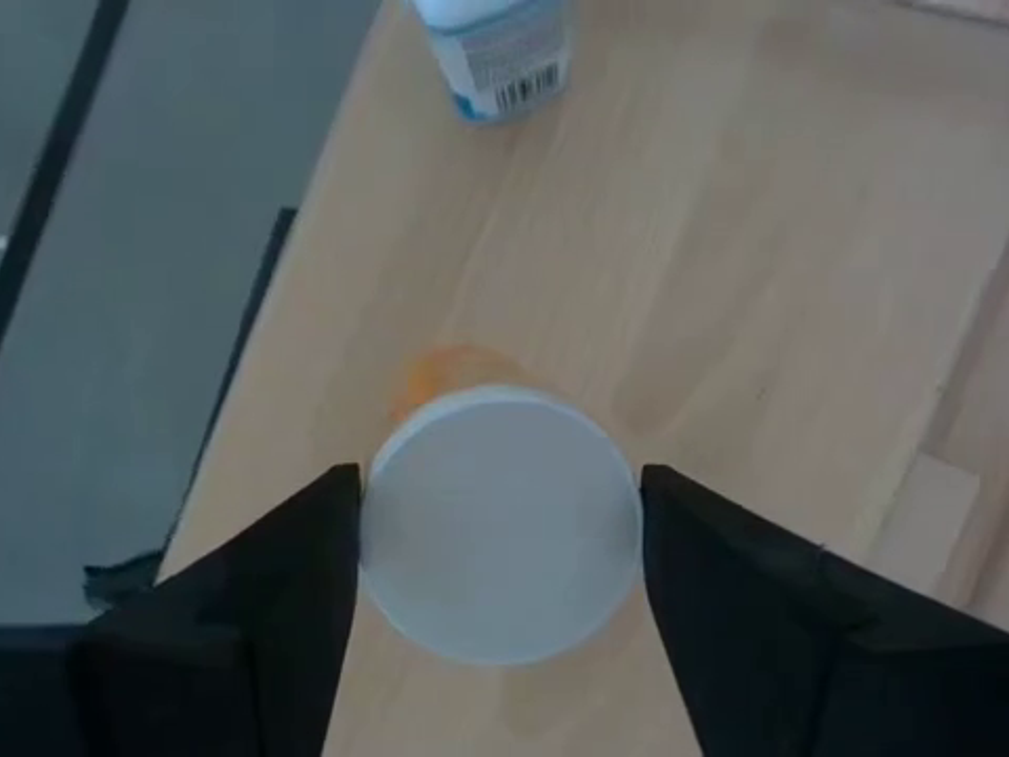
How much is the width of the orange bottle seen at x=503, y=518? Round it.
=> 4 cm.
